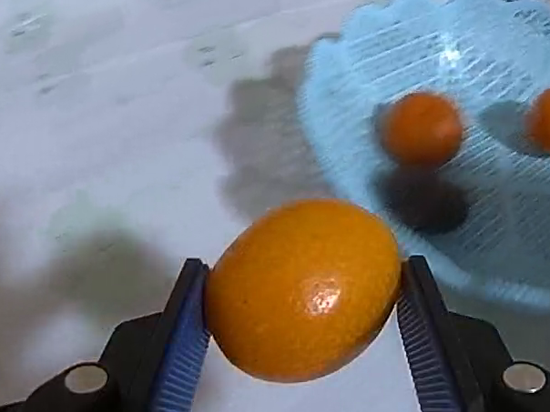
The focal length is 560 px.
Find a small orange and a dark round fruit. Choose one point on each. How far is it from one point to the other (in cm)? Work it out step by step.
Small orange: pixel (302, 290), depth: about 10.2 cm
Dark round fruit: pixel (419, 195), depth: about 25.4 cm
Gap in the image plane: about 5.3 cm
Depth gap = 25.4 - 10.2 = 15.2 cm
Distance = sqrt(gap in the image plane^2 + depth gap^2) = sqrt(5.3^2 + 15.2^2) = 16.1 cm
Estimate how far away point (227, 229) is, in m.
0.26
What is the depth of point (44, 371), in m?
0.19
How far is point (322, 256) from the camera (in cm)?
10.7
